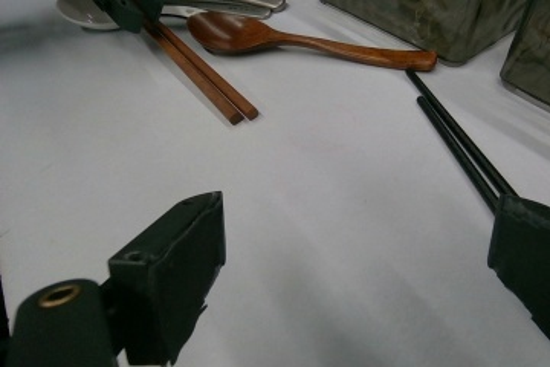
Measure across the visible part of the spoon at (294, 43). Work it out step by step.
True size ≈ 17.8 cm
Opposite edges: (187, 28), (434, 64)
Size in pixels = √((434 − 187)² + (64 − 28)²) = 250 px
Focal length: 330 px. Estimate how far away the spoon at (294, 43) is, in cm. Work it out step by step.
Depth = focal length × true size / size in pixels = 330 × 17.8 / 250 = 23.5 cm
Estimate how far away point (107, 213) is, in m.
0.169
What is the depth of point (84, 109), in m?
0.226
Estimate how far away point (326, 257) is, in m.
0.142
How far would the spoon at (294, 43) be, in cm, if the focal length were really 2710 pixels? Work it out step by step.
Depth = focal length × true size / size in pixels = 2710 × 17.8 / 250 = 193.0 cm
